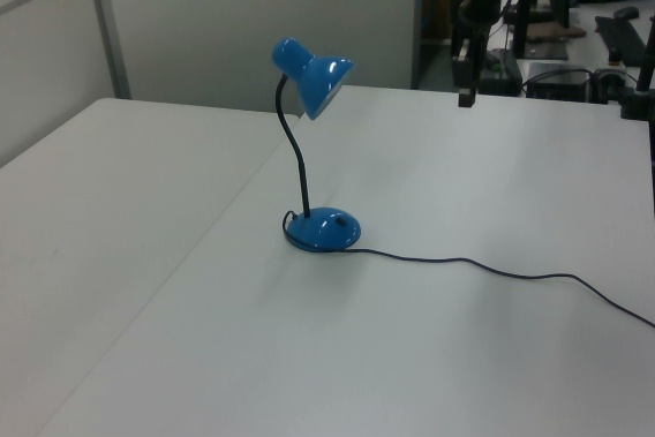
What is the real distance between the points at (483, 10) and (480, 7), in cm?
0.7
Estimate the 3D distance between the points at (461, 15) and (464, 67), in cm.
7.1
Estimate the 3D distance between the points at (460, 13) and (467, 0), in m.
0.019
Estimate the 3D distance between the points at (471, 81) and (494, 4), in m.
0.109
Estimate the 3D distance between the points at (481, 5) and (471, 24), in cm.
2.9
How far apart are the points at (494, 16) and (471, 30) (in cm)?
3.6
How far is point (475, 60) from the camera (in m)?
1.035
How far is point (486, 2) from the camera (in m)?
0.974
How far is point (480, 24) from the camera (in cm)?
99.1
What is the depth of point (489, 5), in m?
0.979
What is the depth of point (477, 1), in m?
0.973
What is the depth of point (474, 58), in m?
1.033
